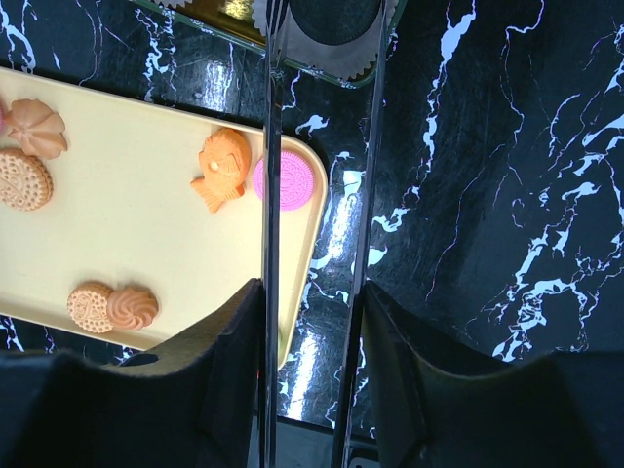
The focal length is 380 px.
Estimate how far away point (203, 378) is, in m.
0.070
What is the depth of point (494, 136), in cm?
25.2
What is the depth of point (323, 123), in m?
0.261
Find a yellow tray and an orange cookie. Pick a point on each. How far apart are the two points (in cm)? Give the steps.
Yellow tray: pixel (124, 221), depth ≈ 30.7 cm
Orange cookie: pixel (24, 177), depth ≈ 28.9 cm
Offset across the image ≈ 7.5 cm
Depth offset = 30.7 − 28.9 = 1.8 cm
Straight-line distance = √(offset across the image² + depth offset²) = √(7.5² + 1.8²) = 7.7 cm
